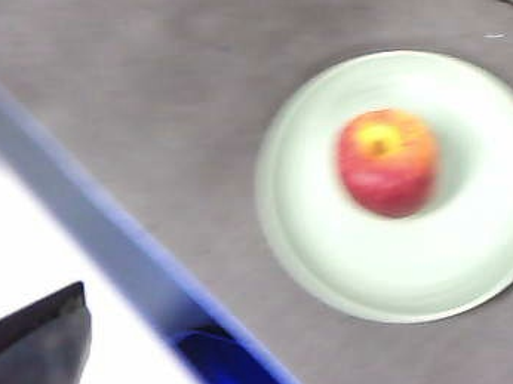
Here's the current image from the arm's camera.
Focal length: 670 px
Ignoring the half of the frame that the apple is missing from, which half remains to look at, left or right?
Right
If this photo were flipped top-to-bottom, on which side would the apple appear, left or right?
Right
